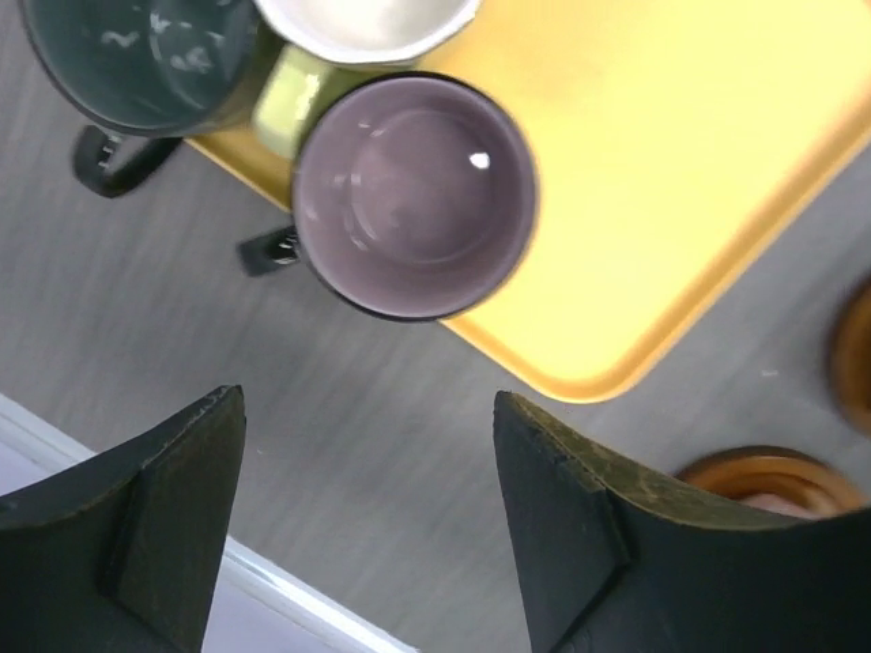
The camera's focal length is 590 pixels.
(1) Tell me the sideways offset of the mauve mug located at (414, 180) relative to the end effector.
A: left: 2.1 centimetres B: right: 2.1 centimetres
Solution: B: right: 2.1 centimetres
(2) Can you confirm the tray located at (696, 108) lies to the right of the end effector?
A: Yes B: No
Solution: A: Yes
(3) The wooden coaster located at (743, 472) is on the left or the right of the end effector?
A: right B: left
Solution: A: right
